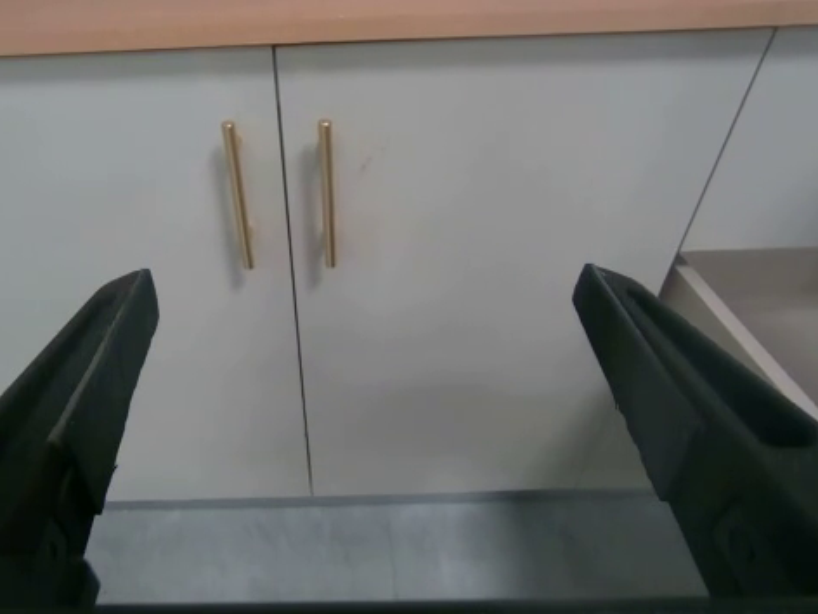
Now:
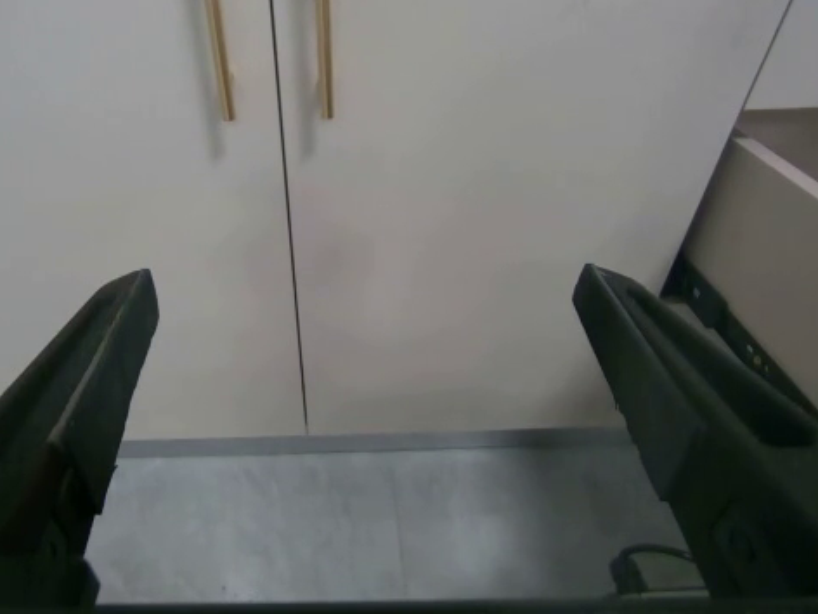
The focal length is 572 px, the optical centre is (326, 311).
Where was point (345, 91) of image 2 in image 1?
[346, 239]
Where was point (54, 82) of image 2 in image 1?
[101, 234]
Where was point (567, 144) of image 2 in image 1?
[535, 275]
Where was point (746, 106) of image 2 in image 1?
[685, 243]
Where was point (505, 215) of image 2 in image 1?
[483, 327]
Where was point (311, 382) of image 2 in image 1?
[315, 454]
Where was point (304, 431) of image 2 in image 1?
[308, 491]
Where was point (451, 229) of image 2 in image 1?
[437, 338]
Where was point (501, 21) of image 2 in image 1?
[476, 189]
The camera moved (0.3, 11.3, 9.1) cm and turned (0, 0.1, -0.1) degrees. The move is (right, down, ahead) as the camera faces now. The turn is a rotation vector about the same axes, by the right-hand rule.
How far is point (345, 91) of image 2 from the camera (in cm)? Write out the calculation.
In image 1: (346, 239)
Lens distortion: small
Corrected for the turn = (346, 239) rotated by (0, -0.1, 0.1) degrees = (345, 239)
Disparity in y = 239 - 91 = 148 px
Pixels from centre = 239 - 311 = -72 px
Depth = (focal length * move down - pixels from centre * move ahead) / disparity = (572 * 11.3 - (-72) * 9.1) / 148 = (6463.6 - (-655.2)) / 148 = 7118.8 / 148 = 48.1 cm
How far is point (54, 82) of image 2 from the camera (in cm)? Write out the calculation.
In image 1: (101, 234)
Lens distortion: small
Corrected for the turn = (101, 234) rotated by (0, -0.1, 0.1) degrees = (100, 234)
Disparity in y = 234 - 82 = 152 px
Pixels from centre = 234 - 311 = -77 px
Depth = (focal length * move down - pixels from centre * move ahead) / disparity = (572 * 11.3 - (-77) * 9.1) / 152 = (6463.6 - (-700.7)) / 152 = 7164.3 / 152 = 47.1 cm
